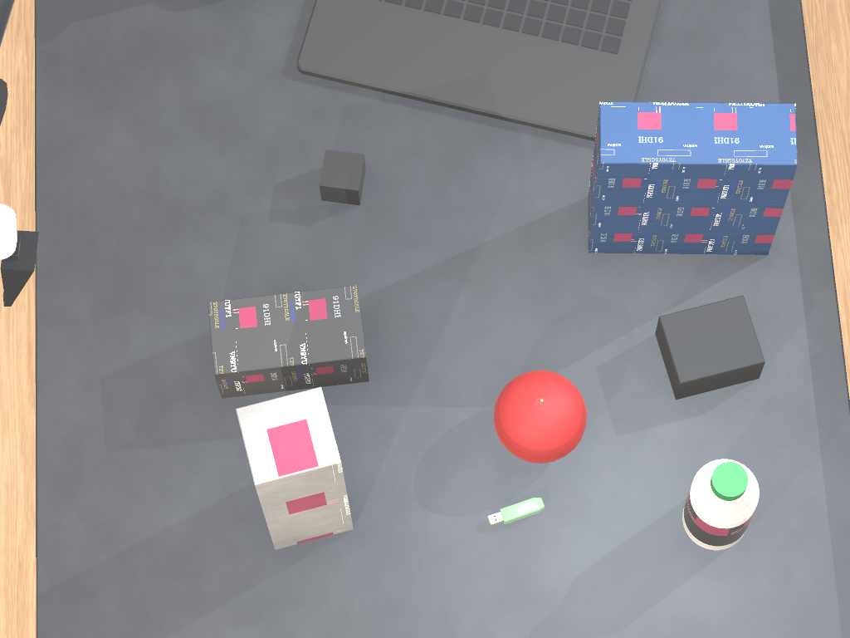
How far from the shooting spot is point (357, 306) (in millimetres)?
2098

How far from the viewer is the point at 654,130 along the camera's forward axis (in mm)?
1998

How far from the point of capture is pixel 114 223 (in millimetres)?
2204

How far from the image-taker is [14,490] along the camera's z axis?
10.004 ft

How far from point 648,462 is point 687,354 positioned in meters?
0.10

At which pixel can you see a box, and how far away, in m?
[295, 467], 1.901 m

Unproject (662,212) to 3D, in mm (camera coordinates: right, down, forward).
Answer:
(207, -93, 2089)

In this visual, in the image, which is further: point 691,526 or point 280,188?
point 280,188

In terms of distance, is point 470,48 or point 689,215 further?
point 470,48

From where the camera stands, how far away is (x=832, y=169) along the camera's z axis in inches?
125.07

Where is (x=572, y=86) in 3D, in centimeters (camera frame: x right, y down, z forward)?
(13.7, -21.6, 222.9)

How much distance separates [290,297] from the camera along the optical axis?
2.10 metres

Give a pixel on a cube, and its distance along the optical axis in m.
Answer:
[342, 177], 2.176 m

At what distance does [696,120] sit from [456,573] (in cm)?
44.5

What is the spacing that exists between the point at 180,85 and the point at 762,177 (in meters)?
0.57

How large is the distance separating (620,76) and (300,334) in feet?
1.32

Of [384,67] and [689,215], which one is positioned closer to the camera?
[689,215]

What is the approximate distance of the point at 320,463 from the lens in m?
1.90

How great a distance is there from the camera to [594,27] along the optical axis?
7.373ft
